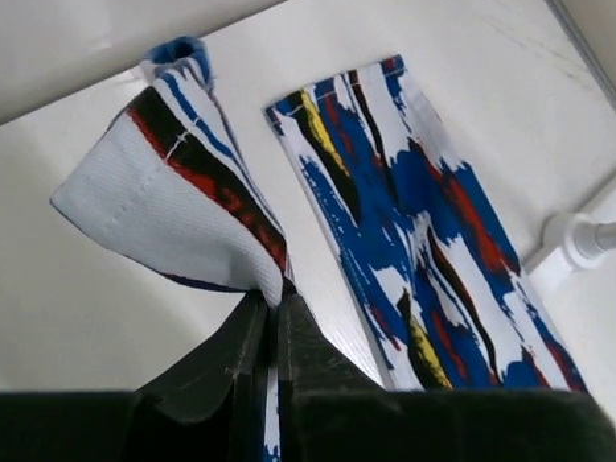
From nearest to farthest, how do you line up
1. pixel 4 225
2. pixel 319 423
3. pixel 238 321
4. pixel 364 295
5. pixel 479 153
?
pixel 319 423, pixel 238 321, pixel 4 225, pixel 364 295, pixel 479 153

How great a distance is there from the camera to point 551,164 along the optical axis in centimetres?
53.7

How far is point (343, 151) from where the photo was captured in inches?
17.99

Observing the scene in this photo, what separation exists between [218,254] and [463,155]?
0.409 meters

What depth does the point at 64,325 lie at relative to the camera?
0.354m

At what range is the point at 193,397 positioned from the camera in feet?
0.240

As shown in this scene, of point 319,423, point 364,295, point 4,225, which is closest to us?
point 319,423

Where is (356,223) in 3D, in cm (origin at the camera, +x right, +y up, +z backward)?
(4.1, 0.6, -44.1)

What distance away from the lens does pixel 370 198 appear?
454 millimetres

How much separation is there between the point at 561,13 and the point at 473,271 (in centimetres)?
34.7

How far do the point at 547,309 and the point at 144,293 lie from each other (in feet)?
1.220

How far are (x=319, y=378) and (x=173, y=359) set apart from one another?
31.5 cm

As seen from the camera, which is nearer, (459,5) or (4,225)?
(4,225)

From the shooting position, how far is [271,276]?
0.141 meters

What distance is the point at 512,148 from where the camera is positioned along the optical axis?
52.4 centimetres

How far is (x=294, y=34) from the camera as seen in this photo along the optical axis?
0.465 metres

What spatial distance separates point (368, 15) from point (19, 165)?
336mm

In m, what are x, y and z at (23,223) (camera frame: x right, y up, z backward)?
(-0.202, 0.005, -0.359)

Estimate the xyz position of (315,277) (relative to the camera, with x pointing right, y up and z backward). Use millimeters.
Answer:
(6, -39, -423)

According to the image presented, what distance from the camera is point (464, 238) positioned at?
1.450 feet

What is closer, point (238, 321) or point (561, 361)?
point (238, 321)

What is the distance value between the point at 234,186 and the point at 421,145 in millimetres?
368

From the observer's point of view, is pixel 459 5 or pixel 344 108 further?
pixel 459 5
